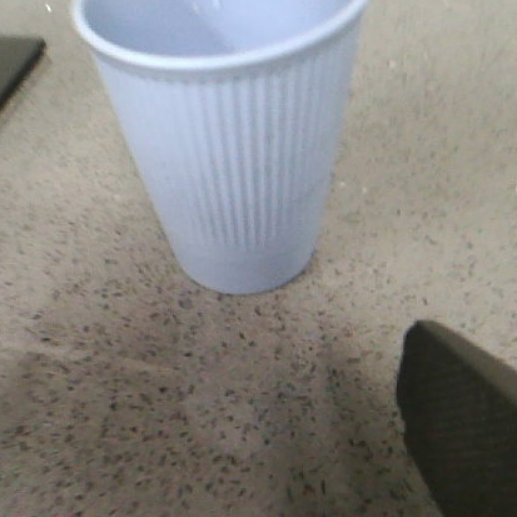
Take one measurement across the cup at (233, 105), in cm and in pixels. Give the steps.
Physical size ≈ 6.9 cm
Opposite edges: (130, 150), (356, 52)
Size in the image = √((356 - 130)² + (150 - 52)²) = 246 px
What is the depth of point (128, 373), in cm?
20.7
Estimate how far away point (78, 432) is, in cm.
19.5
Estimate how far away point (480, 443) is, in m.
0.084
